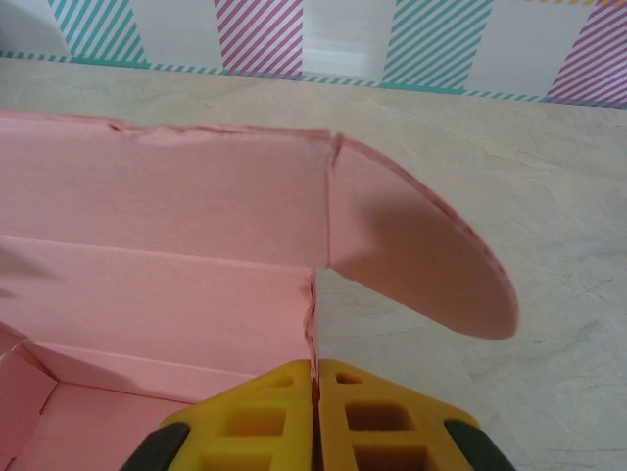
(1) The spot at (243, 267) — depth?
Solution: 9.6 cm
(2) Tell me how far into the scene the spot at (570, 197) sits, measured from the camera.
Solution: 30.3 cm
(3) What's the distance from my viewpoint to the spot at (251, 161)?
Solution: 6.8 cm
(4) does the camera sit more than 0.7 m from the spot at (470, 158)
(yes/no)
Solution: no
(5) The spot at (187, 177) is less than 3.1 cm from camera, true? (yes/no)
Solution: no
